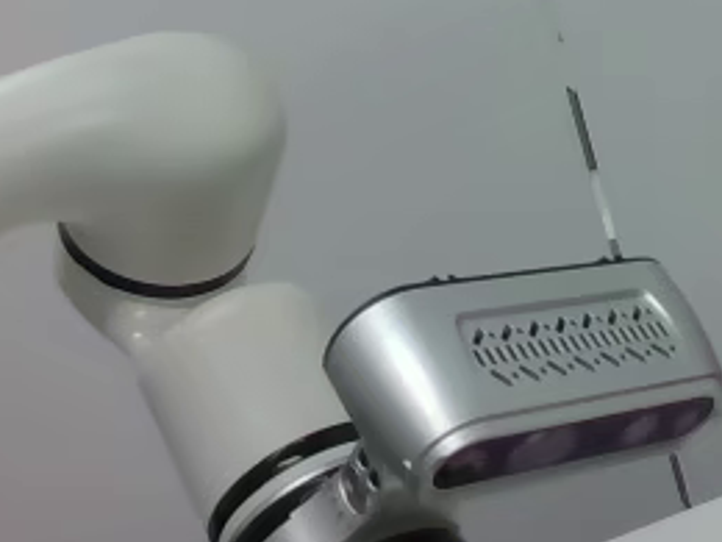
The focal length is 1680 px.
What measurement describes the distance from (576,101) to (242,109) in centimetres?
46.4

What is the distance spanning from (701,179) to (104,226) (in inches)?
20.31

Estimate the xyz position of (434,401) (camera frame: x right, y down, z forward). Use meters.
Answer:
(0.019, 0.033, 0.437)

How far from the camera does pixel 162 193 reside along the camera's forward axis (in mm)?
493

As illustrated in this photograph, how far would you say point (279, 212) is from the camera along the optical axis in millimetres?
951

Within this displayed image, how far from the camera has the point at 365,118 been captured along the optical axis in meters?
0.94

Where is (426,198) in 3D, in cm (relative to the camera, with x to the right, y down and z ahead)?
(3.6, -4.0, 94.9)

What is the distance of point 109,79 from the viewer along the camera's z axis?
0.49 metres

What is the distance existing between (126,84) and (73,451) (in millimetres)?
518

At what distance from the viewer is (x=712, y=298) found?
3.134 feet

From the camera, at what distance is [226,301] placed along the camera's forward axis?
521 millimetres

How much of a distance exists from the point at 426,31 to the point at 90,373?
265 mm

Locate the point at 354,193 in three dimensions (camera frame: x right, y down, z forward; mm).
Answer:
(-4, -43, 950)

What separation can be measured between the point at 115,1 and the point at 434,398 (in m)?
0.55

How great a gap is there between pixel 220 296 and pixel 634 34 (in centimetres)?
47.1

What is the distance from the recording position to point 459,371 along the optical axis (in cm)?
44.2

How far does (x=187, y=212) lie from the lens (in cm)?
49.9

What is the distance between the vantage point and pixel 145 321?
1.717ft
